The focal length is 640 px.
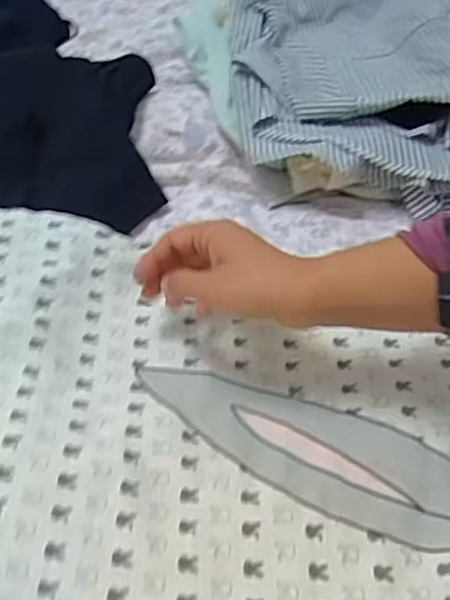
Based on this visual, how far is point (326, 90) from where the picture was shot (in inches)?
23.53

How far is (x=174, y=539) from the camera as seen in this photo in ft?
1.352

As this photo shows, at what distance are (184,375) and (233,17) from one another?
15.28 inches

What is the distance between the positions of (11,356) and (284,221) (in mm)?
272

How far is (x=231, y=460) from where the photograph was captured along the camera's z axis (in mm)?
449

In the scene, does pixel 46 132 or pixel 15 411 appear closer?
pixel 15 411

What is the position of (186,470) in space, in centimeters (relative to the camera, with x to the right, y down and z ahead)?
(-2.6, 11.1, 44.0)

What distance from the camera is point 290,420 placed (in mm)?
473

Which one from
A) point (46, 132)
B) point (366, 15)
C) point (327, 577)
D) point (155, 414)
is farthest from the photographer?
point (366, 15)

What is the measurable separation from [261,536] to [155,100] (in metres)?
0.430

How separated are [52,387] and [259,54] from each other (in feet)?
1.229

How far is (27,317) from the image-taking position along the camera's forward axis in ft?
1.600

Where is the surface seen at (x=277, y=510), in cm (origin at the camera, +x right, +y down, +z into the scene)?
(3.3, 13.2, 43.0)

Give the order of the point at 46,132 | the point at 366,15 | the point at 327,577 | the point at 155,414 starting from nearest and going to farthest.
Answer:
the point at 327,577
the point at 155,414
the point at 46,132
the point at 366,15

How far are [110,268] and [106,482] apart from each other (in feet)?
0.599

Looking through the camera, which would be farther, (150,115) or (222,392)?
(150,115)

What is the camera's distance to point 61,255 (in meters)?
0.526

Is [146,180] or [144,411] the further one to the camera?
[146,180]

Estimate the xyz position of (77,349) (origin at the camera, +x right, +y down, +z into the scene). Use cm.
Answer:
(-11.3, 3.7, 49.4)

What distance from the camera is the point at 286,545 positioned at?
0.416 metres

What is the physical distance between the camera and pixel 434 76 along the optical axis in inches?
23.23

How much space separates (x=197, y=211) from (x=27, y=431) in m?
0.265

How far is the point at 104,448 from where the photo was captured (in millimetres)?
437
